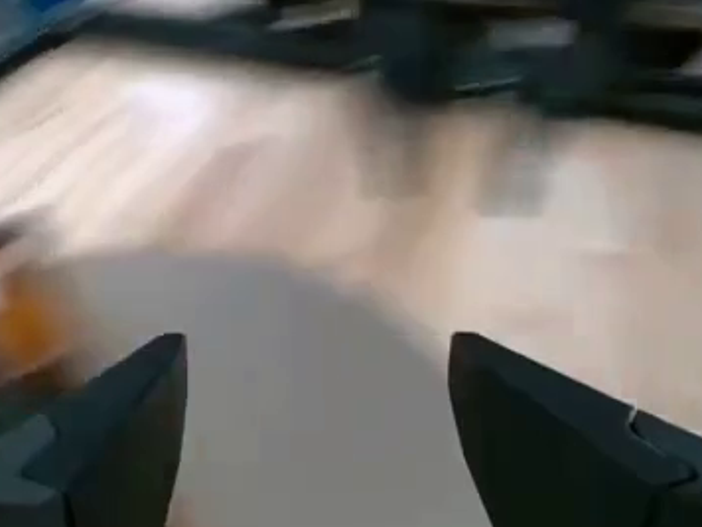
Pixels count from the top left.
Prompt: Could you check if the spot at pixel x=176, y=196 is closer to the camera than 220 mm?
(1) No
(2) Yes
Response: 1

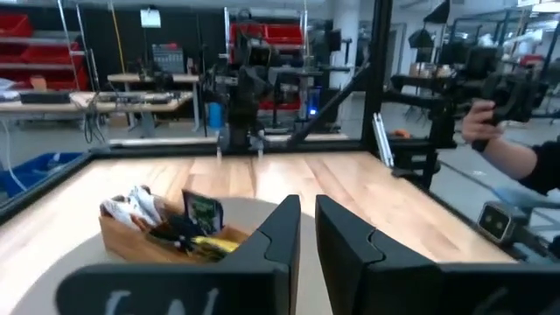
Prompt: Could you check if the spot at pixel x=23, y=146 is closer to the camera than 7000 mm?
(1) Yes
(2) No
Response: 1

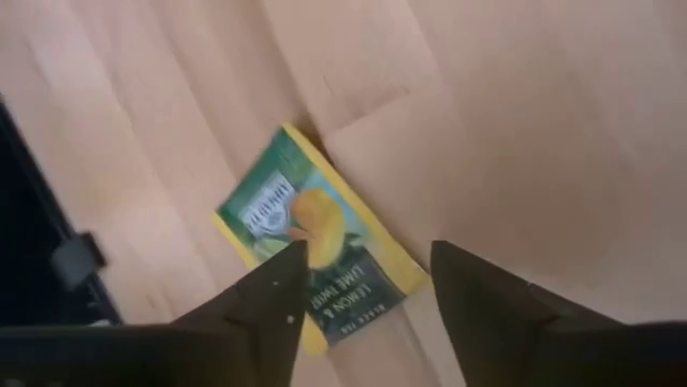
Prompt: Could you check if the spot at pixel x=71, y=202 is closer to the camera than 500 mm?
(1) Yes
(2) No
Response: 1

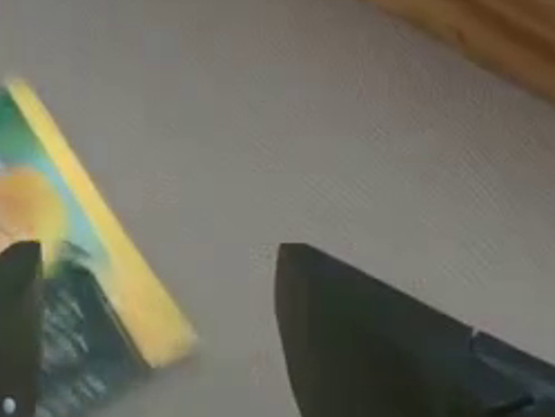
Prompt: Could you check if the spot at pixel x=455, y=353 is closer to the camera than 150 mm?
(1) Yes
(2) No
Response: 1

